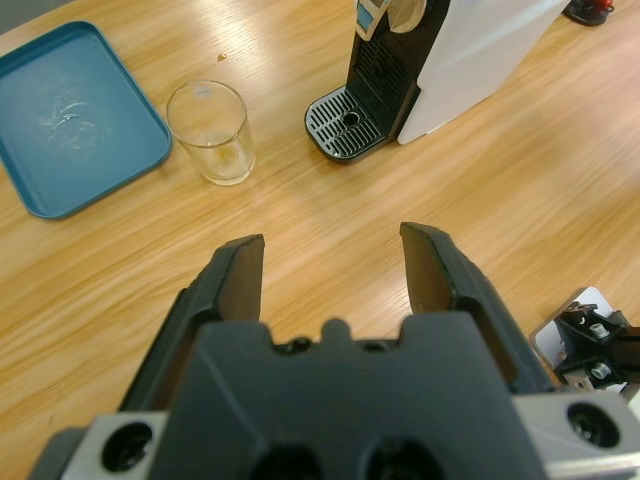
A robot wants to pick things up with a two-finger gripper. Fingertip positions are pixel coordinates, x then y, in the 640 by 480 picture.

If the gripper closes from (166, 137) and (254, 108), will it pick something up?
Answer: Yes

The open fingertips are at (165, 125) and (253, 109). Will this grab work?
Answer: Yes

